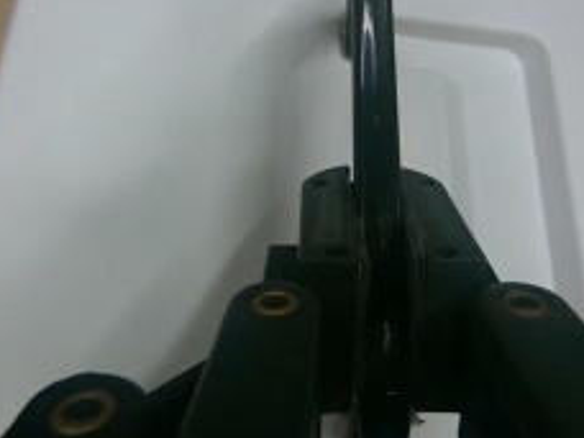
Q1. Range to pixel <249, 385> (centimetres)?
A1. Approx. 6.1 cm.

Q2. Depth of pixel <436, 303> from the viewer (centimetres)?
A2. Approx. 7.9 cm.

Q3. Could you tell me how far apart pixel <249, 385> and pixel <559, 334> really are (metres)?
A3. Approx. 0.038 m.

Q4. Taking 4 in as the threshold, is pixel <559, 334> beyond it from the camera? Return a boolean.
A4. False

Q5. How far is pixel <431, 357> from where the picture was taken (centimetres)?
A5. Approx. 8.0 cm.

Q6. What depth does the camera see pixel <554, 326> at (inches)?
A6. Approx. 2.7 in.

